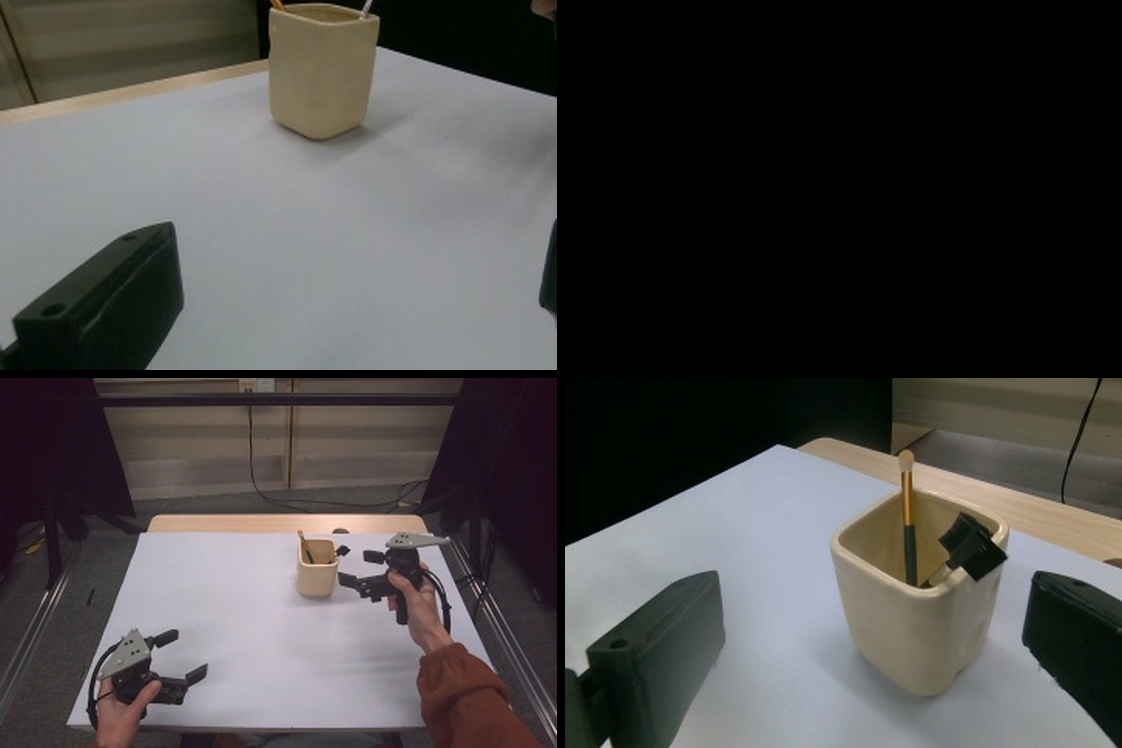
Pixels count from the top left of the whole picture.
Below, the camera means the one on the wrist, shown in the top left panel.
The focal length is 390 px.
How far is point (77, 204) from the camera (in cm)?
27.6
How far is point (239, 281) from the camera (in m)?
0.231
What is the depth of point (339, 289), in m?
0.233
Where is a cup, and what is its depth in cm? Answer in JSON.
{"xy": [323, 68], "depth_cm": 33.9}
